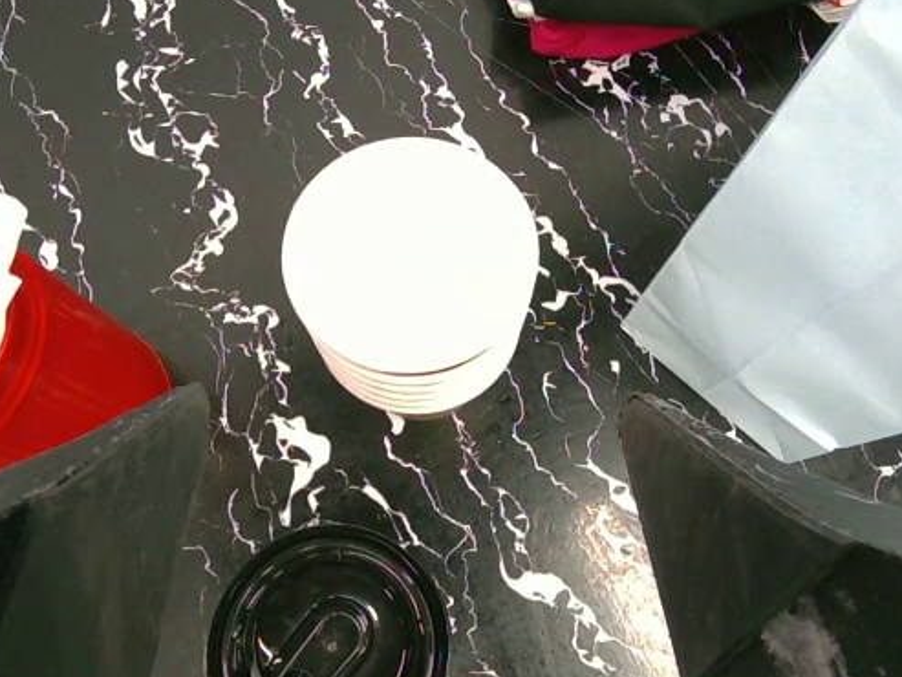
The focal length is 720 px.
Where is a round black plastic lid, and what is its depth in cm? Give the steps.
Location: (328, 643)
Endpoints: (211, 638), (447, 638)
Apparent span = 447 - 211 = 236 px
Real span ≈ 9.1 cm
Depth = focal length × real span / apparent span = 720 × 9.1 / 236 = 27.8 cm
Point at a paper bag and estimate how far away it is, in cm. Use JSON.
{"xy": [829, 304], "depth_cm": 25.9}
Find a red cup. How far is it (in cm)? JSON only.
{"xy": [72, 368], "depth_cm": 28.2}
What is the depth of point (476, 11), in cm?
46.8
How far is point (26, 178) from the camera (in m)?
0.437
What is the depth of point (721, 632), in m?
0.102
